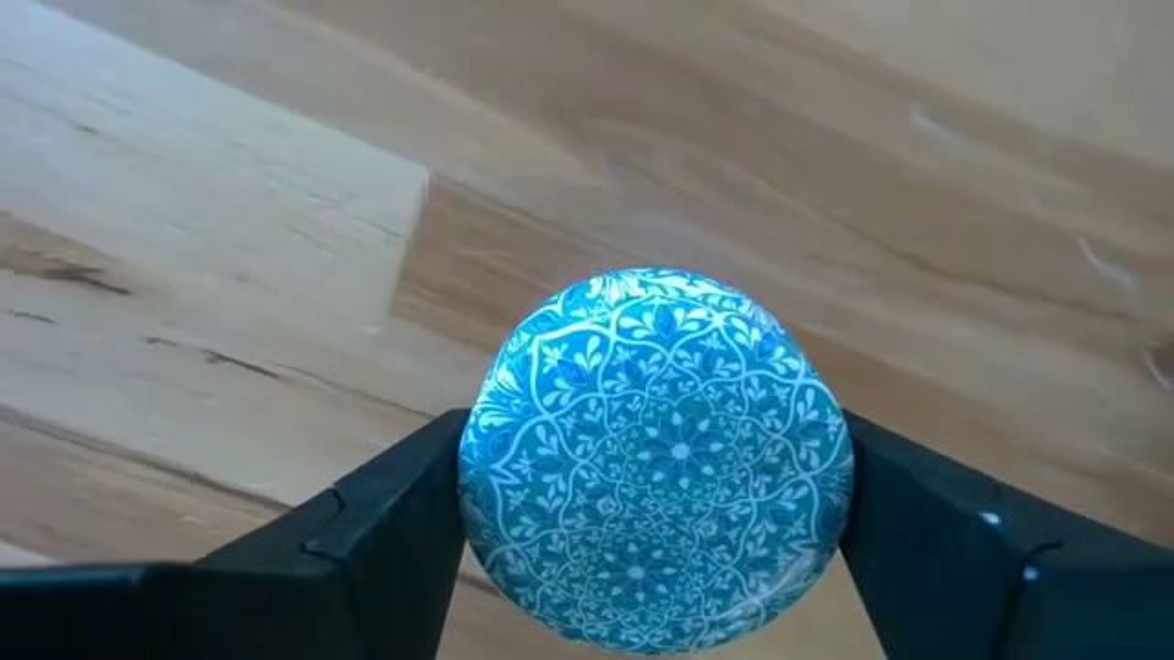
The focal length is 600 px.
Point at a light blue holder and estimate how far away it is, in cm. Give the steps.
Pixel: (657, 448)
Opposite edges: (480, 396), (839, 535)
Size in the image = √((839 − 480)² + (535 − 396)²) = 385 px
Physical size ≈ 5.9 cm
Depth = focal length × physical size / size in the image = 600 × 5.9 / 385 = 9.2 cm
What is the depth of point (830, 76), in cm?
10.7
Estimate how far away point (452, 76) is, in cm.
11.3
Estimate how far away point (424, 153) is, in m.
0.118
